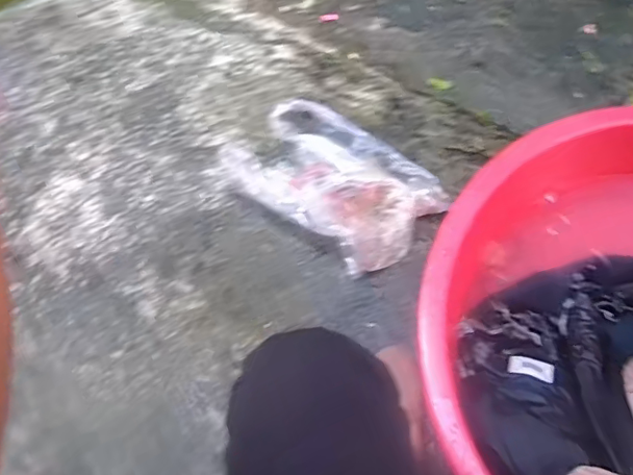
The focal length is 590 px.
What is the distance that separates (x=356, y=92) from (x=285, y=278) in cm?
38.8

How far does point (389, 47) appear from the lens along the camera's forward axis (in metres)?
1.219

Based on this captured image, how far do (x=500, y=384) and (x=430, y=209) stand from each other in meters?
0.330

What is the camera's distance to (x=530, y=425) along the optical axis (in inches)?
25.42

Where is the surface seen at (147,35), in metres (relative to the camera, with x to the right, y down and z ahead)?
(-0.320, -0.392, 1.222)

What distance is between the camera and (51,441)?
87.5 cm

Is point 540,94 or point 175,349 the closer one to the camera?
point 175,349

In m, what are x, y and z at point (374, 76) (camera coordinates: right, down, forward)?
(0.116, -0.312, 1.140)

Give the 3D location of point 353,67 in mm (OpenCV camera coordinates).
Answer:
(77, -333, 1161)

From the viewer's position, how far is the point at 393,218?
96.2cm

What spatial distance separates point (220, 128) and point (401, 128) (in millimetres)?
326

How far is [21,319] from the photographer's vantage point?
0.960 metres

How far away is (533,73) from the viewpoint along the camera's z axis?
1.154 meters

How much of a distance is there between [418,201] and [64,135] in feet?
2.094

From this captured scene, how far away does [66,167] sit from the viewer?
1.098 m

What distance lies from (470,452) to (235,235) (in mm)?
521

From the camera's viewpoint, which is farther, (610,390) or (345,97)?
(345,97)

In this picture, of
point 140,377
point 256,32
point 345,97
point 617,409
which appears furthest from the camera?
point 256,32

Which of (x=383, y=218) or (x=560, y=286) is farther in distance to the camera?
(x=383, y=218)

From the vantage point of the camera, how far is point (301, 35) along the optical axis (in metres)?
1.228

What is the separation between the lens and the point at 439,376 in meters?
0.684

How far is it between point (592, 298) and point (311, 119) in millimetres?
567

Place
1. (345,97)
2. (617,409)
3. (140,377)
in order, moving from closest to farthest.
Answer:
1. (617,409)
2. (140,377)
3. (345,97)
